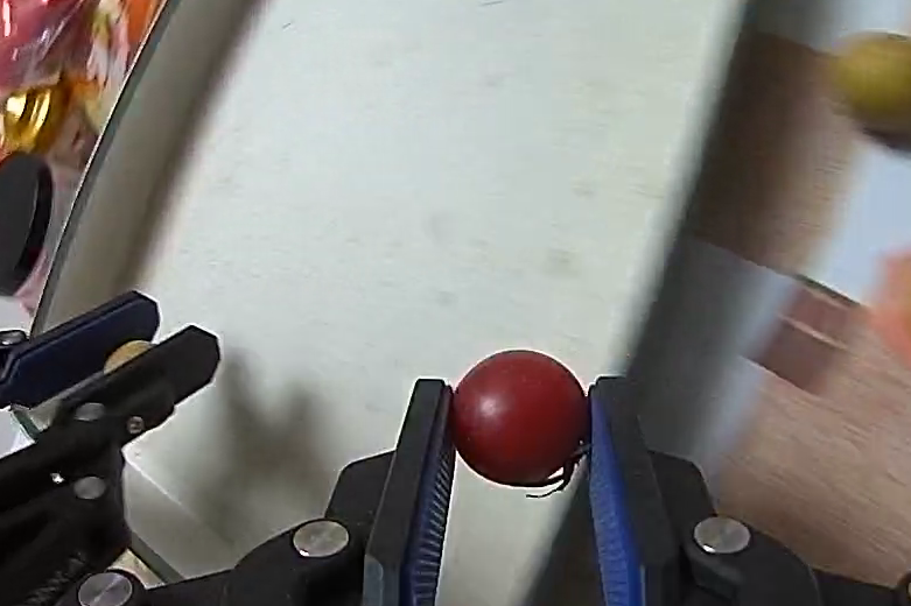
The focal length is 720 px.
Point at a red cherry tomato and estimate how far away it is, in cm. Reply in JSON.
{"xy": [518, 416], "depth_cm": 11.0}
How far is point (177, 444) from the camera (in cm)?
22.5
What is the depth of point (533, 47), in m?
0.213
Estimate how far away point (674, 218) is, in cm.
15.8
